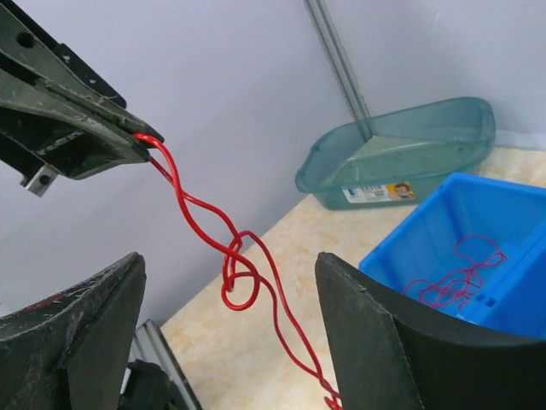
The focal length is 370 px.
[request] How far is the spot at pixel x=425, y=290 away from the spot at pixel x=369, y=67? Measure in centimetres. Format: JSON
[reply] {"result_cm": 55.2}
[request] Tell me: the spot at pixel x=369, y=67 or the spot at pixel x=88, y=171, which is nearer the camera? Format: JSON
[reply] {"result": "spot at pixel x=88, y=171"}
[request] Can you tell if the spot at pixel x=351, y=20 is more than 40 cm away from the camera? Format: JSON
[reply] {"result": true}
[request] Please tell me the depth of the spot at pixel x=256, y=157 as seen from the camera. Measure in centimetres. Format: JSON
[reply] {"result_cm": 86.4}
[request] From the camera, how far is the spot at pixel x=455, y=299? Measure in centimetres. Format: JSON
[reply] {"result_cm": 52.2}
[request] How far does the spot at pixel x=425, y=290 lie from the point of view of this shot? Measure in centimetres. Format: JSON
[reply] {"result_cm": 54.7}
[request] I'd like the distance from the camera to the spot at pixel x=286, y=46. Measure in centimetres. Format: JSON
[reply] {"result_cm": 84.7}
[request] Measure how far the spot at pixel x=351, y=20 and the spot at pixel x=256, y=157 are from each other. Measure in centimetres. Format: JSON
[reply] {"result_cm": 36.6}
